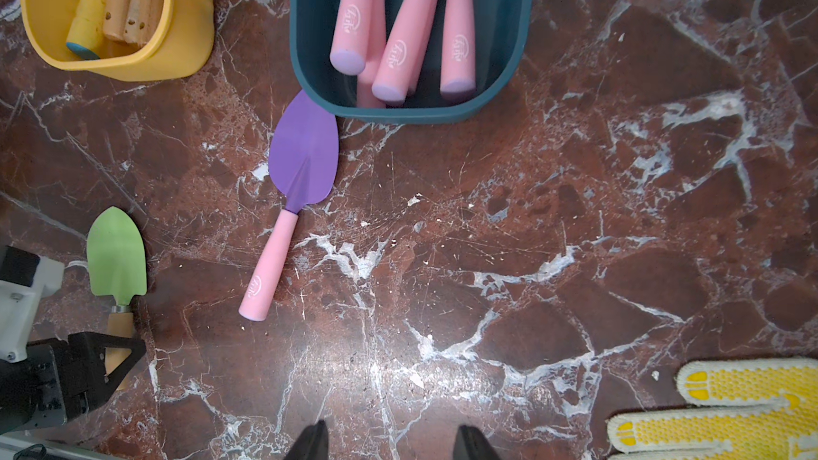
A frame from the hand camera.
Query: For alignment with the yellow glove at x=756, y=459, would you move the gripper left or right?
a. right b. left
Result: a.
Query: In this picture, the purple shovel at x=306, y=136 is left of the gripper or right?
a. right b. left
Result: b.
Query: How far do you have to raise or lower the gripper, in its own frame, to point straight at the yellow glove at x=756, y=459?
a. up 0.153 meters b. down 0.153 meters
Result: b.
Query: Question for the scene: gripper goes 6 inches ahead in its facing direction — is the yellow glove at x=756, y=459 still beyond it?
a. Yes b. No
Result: b.
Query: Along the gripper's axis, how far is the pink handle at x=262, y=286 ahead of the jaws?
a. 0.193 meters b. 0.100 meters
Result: a.
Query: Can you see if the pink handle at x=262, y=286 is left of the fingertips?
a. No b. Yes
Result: b.
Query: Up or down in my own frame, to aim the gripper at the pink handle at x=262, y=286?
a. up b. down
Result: b.
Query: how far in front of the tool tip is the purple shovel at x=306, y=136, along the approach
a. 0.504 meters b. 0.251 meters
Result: b.
